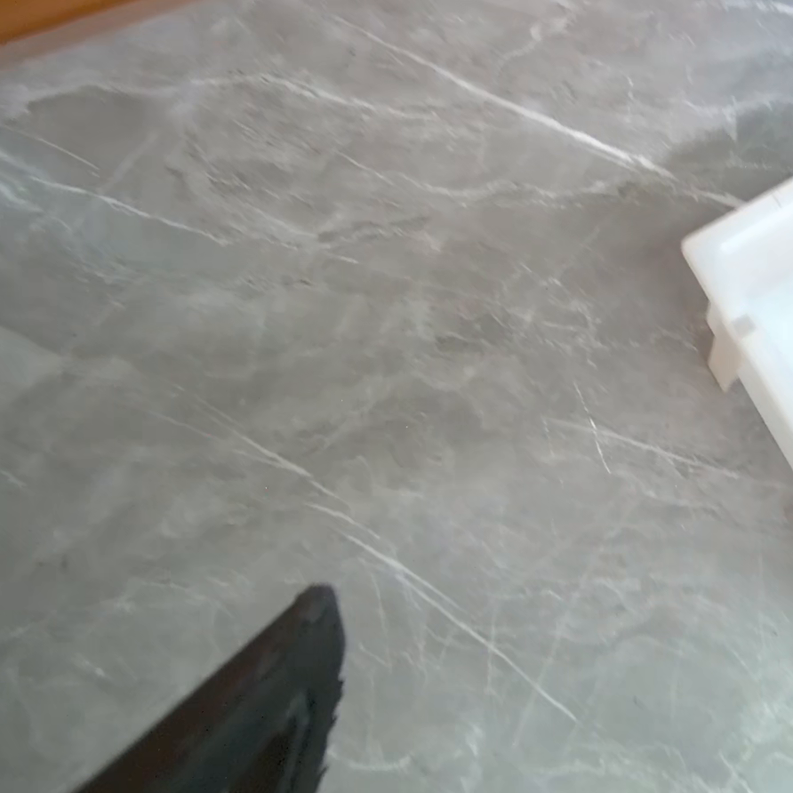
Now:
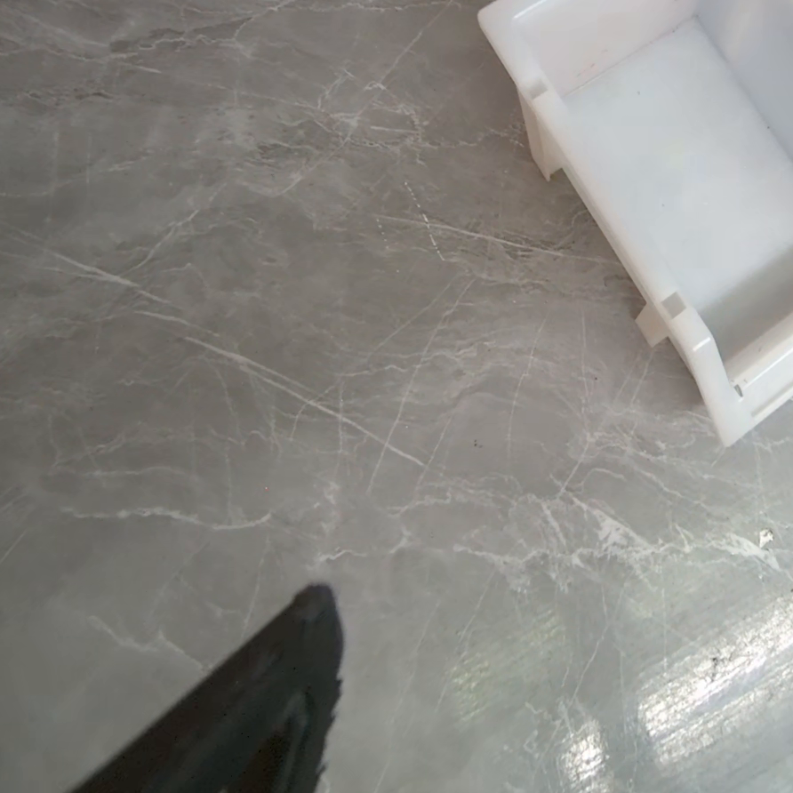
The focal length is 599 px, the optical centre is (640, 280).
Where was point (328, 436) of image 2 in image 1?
[477, 668]
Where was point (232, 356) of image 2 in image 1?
[390, 562]
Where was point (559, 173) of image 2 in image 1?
[738, 387]
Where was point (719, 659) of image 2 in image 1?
out of view
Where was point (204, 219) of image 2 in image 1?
[379, 410]
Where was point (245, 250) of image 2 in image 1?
[414, 446]
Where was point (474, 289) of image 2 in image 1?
[640, 508]
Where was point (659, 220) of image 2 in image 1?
out of view
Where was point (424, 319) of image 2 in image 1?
[586, 539]
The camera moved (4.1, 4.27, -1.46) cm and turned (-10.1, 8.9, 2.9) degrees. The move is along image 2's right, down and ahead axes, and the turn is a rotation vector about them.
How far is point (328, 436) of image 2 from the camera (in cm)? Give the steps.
Same point in image 1: (477, 668)
Lens distortion: small, but non-square pixels can throw off triangulation
Depth ≈ 26.6 cm
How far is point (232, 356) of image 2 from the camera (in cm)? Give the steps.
Same point in image 1: (390, 562)
Lens distortion: small, but non-square pixels can throw off triangulation
Depth ≈ 26.9 cm
